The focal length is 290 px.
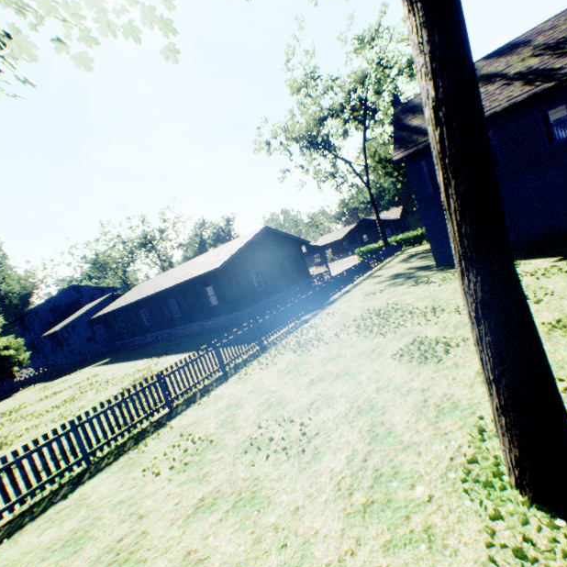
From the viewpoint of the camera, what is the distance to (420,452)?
14.3 feet

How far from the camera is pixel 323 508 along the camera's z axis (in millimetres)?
3977

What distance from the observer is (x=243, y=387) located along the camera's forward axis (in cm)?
936

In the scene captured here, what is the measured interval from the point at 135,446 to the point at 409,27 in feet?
32.0

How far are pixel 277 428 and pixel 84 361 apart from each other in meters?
33.4

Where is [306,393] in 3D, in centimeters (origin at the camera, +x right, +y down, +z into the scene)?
(60, 281, 750)

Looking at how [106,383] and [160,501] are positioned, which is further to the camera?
[106,383]

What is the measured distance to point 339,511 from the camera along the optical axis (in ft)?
12.6

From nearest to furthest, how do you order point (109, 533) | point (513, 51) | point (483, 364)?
point (483, 364) < point (109, 533) < point (513, 51)

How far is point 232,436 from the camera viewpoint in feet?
21.8

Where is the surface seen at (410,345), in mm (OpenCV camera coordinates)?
(3558, 1738, 8201)

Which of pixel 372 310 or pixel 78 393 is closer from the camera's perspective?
pixel 372 310

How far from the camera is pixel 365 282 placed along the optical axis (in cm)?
2206

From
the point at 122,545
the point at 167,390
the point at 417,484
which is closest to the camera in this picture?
the point at 417,484

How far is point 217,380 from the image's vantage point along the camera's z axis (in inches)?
431

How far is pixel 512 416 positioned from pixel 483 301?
1278 mm

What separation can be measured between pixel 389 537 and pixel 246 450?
10.6 feet

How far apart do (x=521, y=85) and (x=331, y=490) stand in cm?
1977

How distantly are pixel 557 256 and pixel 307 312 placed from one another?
1149cm

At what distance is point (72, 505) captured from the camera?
6.08 meters

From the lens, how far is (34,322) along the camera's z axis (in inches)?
1543

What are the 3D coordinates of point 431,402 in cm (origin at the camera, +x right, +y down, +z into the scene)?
(275, 220, 542)

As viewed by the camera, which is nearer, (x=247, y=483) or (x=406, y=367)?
(x=247, y=483)
